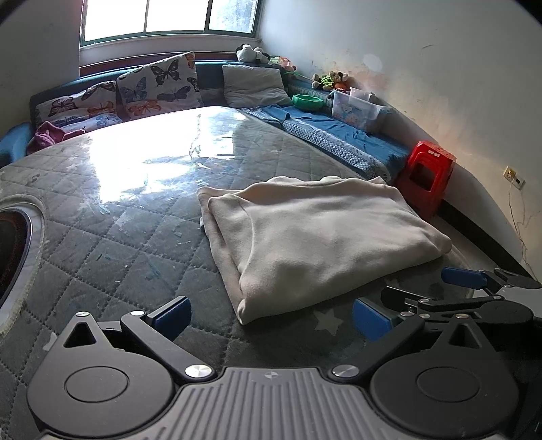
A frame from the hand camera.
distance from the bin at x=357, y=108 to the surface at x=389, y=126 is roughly 14 in
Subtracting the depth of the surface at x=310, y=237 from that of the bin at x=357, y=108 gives 58 in.
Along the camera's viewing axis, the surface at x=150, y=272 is 8 in out.
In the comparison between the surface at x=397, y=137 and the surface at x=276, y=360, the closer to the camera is the surface at x=276, y=360.
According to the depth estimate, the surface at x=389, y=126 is 72 in from the camera.
